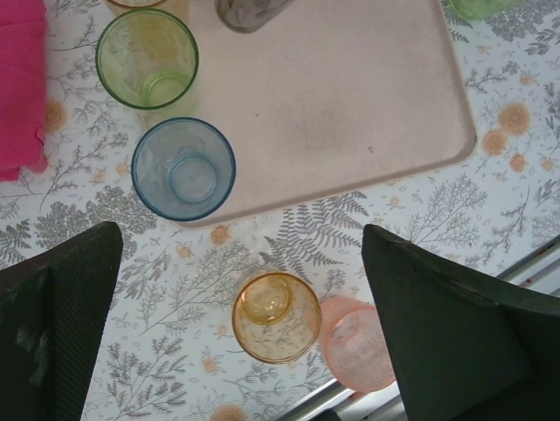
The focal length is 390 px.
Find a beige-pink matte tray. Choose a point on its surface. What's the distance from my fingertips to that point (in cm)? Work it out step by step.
Where the fingertips would meet: pixel (240, 231), depth ≈ 14.9 cm
Beige-pink matte tray: pixel (341, 98), depth ≈ 46.6 cm
Ahead = object depth − fingertip depth = 46.6 − 14.9 = 31.7 cm
Right of the fingertips ≈ 12.4 cm
Down from the fingertips ≈ -11.8 cm
Total distance = √(ahead² + right² + down²) = √(31.7² + 12.4² + (-11.8)²) = 36.0 cm
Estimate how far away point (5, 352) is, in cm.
7.7
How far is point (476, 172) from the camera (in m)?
0.472
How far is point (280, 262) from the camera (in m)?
0.453
